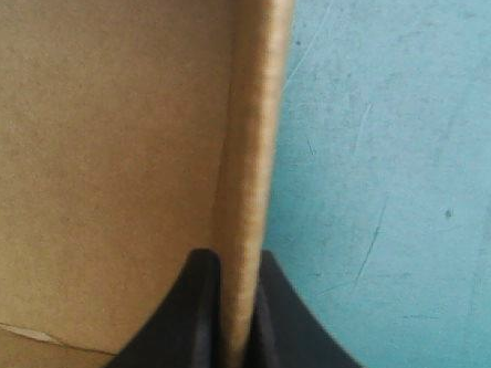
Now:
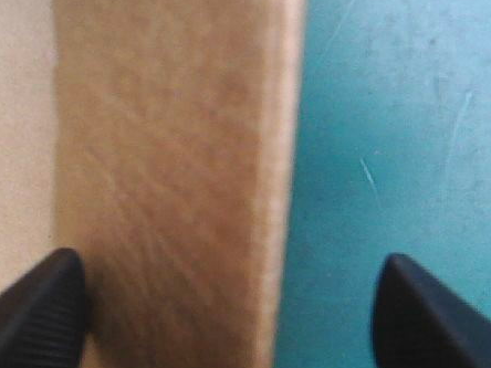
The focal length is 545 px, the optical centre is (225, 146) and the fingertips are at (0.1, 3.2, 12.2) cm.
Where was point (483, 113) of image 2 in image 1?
[376, 117]
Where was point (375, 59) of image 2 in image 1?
[318, 82]
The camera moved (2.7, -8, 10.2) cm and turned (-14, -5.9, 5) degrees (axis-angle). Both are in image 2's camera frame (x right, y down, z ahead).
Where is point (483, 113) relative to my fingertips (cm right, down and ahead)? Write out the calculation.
In image 1: (376, 117)
Lens distortion: small
Corrected for the turn = (376, 117) rotated by (14, 5.9, -5) degrees = (438, -42)
Parallax in y = -42 - 113 = -155 px
Pixels from centre = -42 - 146 = -188 px
Depth = (focal length * move down - pixels from centre * move ahead) / parallax = (545 * (-8) - (-188) * 10.2) / (-155) = (-4360 - (-1917.6)) / (-155) = -2442.4 / (-155) = 15.8 cm
Right of the camera = (x - centre x) * depth / focal length = (483 - 225) * 15.8 / 545 = 7.5 cm
Down from the camera = (y - centre y) * depth / focal length = (113 - 146) * 15.8 / 545 = -1.0 cm
Offset = (right, down, depth) - fingertips = (7.5, -1.0, 15.8) - (0.1, 3.2, 12.2) = (7.4, -4.2, 3.6) cm
Would closing now pinch that exact spot? no
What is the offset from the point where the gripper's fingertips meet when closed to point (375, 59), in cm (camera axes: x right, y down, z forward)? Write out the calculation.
In image 1: (318, 82)
Lens distortion: small
Corrected for the turn = (318, 82) rotated by (14, 5.9, -5) degrees = (373, -75)
Parallax in y = -75 - 59 = -134 px
Pixels from centre = -75 - 146 = -221 px
Depth = (focal length * move down - pixels from centre * move ahead) / parallax = (545 * (-8) - (-221) * 10.2) / (-134) = (-4360 - (-2254.2)) / (-134) = -2105.8 / (-134) = 15.7 cm
Right of the camera = (x - centre x) * depth / focal length = (375 - 225) * 15.7 / 545 = 4.3 cm
Down from the camera = (y - centre y) * depth / focal length = (59 - 146) * 15.7 / 545 = -2.5 cm
Offset = (right, down, depth) - fingertips = (4.3, -2.5, 15.7) - (0.1, 3.2, 12.2) = (4.2, -5.7, 3.5) cm
Would closing now pinch that exact spot? no
